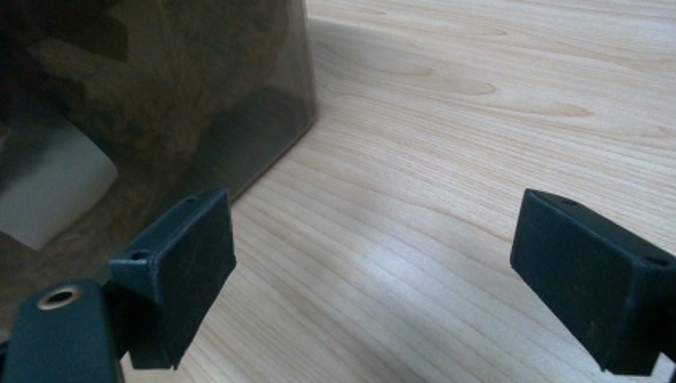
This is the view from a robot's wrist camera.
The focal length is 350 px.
- farther of the surface at (134, 251) and the surface at (407, 256): The surface at (407, 256).
- the surface at (593, 90) z distance from camera: 19.5 centimeters.
- Euclidean distance the surface at (134, 251) to the surface at (282, 75): 13.7 centimeters.
